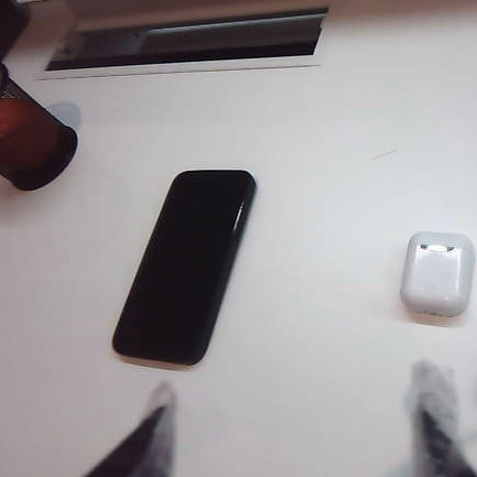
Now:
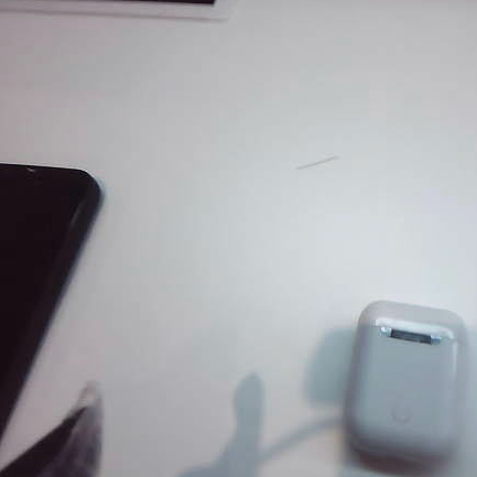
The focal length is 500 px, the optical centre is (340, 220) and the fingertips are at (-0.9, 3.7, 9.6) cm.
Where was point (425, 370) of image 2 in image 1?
[445, 265]
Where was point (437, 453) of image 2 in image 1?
[455, 309]
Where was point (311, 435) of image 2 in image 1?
[384, 305]
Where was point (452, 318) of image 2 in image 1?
[463, 238]
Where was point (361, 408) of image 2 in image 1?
[409, 285]
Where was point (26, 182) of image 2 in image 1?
[211, 180]
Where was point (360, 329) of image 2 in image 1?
[409, 248]
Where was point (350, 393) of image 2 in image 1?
[403, 280]
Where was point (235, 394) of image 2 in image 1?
[340, 287]
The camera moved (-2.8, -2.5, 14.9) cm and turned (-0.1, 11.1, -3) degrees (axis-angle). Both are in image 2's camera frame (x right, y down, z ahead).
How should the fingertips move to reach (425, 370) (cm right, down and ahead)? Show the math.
Match in image 1: (445, 265)
Lens distortion: small
With the camera's turn undone = (445, 265) rotated by (0.1, -11.1, 3) degrees = (344, 266)
Disparity in y = 266 − 370 = -104 px
Pixels from centre = 266 − 220 = 46 px
Depth = (focal length × move down − pixels from centre × move ahead) / disparity = (500 × (-2.5) − 46 × 14.9) / (-104) = (-1250 − 685.4) / (-104) = -1935.4 / (-104) = 18.6 cm
Right of the camera = (x − centre x) × depth / focal length = (425 − 340) × 18.6 / 500 = 3.2 cm
Down from the camera = (y − centre y) × depth / focal length = (370 − 220) × 18.6 / 500 = 5.6 cm
Offset = (right, down, depth) − fingertips = (3.2, 5.6, 18.6) − (-0.9, 3.7, 9.6) = (4.1, 1.9, 9.0) cm
Would the fingertips close on that exact spot? no
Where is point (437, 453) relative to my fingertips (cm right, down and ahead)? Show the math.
Match in image 1: (455, 309)
Lens distortion: small
With the camera's turn undone = (455, 309) rotated by (0.1, -11.1, 3) degrees = (352, 309)
Disparity in y = 309 − 453 = -144 px
Pixels from centre = 309 − 220 = 89 px
Depth = (focal length × move down − pixels from centre × move ahead) / disparity = (500 × (-2.5) − 89 × 14.9) / (-144) = (-1250 − 1326.1) / (-144) = -2576.1 / (-144) = 17.9 cm
Right of the camera = (x − centre x) × depth / focal length = (437 − 340) × 17.9 / 500 = 3.5 cm
Down from the camera = (y − centre y) × depth / focal length = (453 − 220) × 17.9 / 500 = 8.3 cm
Offset = (right, down, depth) − fingertips = (3.5, 8.3, 17.9) − (-0.9, 3.7, 9.6) = (4.4, 4.6, 8.3) cm
Would the fingertips close on that exact spot? no
